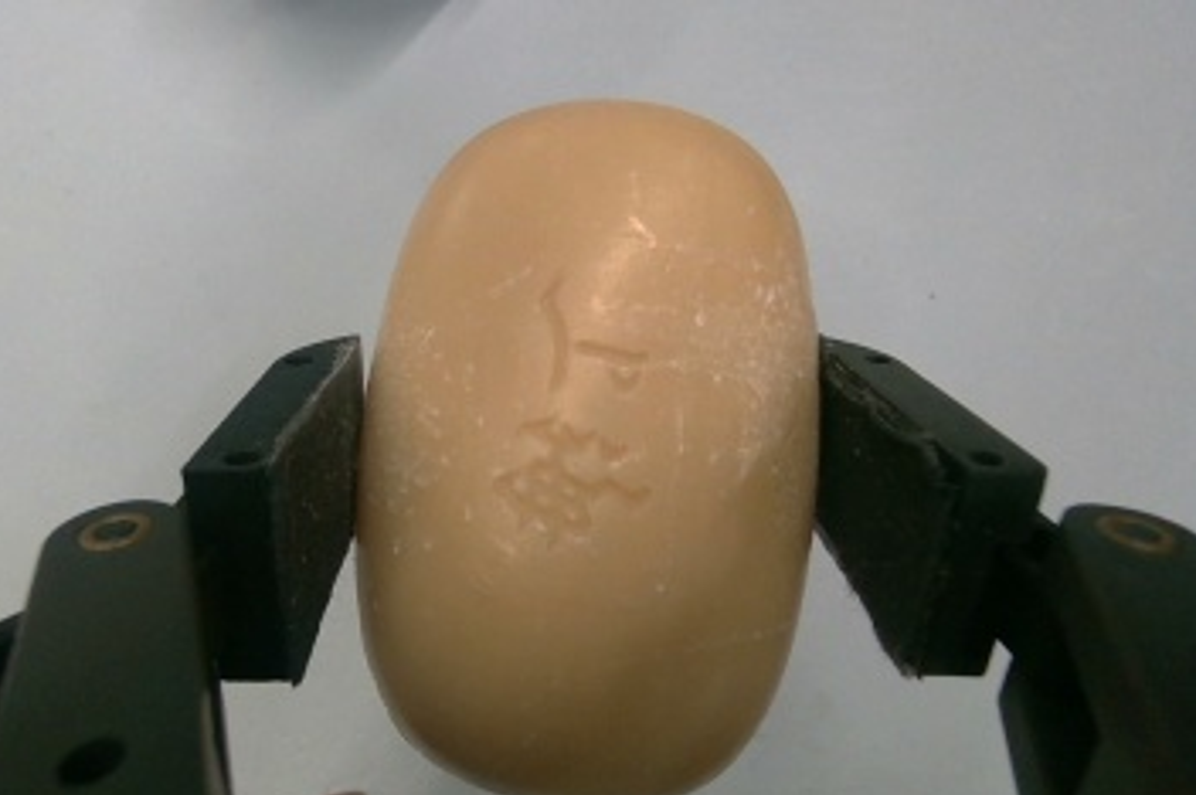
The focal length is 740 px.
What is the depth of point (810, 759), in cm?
17.1
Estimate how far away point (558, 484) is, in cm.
7.8
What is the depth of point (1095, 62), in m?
0.21
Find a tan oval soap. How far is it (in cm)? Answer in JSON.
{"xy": [589, 426], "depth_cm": 7.8}
